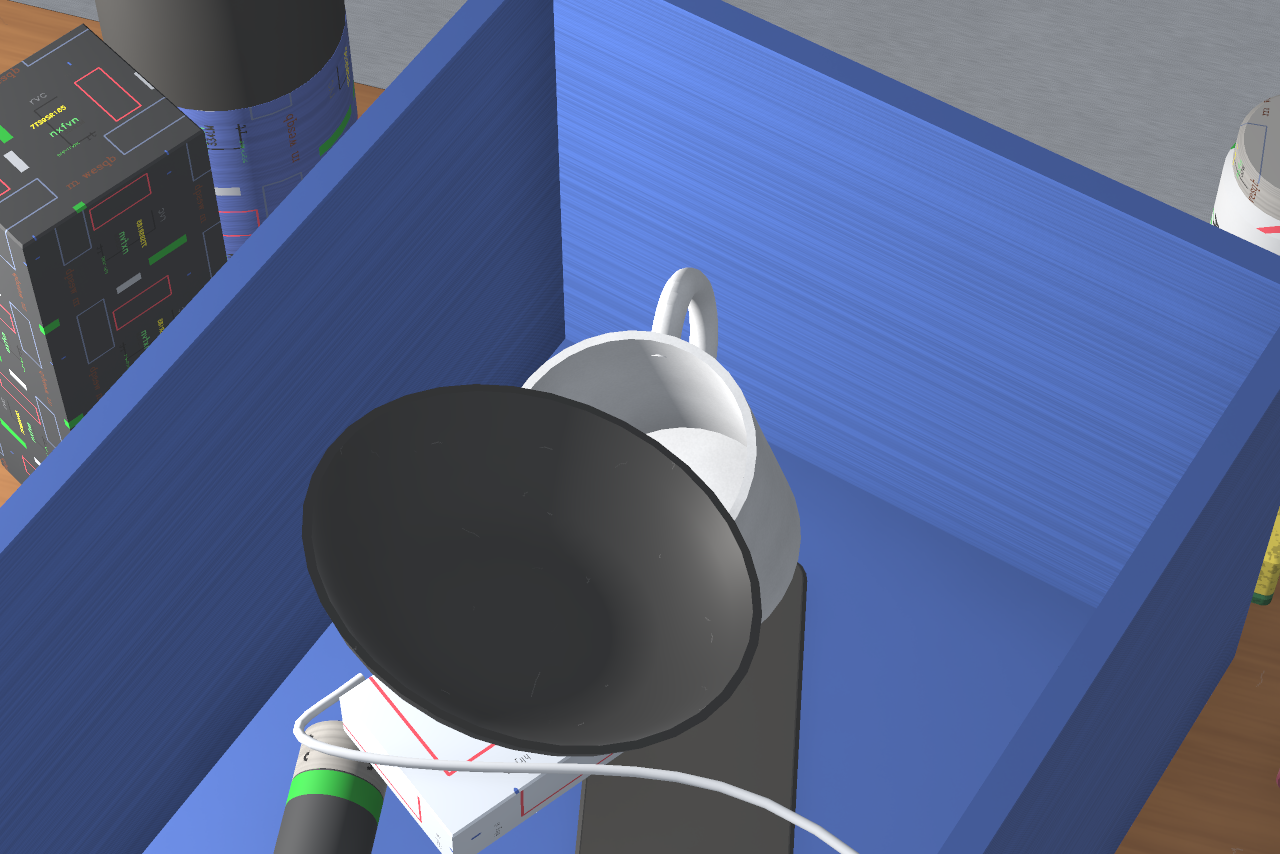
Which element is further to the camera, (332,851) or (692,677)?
(332,851)

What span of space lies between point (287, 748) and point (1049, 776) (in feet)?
1.098

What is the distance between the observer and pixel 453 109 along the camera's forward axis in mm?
1018

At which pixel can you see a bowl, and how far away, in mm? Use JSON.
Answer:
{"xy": [531, 570], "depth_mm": 951}

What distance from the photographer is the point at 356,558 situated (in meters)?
0.922

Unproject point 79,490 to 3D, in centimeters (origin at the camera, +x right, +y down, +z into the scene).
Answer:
(-16.8, 1.9, 90.9)

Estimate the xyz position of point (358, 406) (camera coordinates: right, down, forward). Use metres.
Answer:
(-0.099, -0.007, 1.059)

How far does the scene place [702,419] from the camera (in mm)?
1055

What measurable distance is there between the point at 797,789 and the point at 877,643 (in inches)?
2.72

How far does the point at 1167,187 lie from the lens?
229.4 cm

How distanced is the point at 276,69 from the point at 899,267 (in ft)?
0.753

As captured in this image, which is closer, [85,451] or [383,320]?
[85,451]

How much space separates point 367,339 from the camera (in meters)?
1.041

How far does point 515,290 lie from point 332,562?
0.251 meters

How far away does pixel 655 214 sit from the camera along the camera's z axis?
1.107m

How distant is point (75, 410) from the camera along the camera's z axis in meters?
1.063

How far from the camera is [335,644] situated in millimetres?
1121

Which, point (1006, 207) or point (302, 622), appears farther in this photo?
point (302, 622)
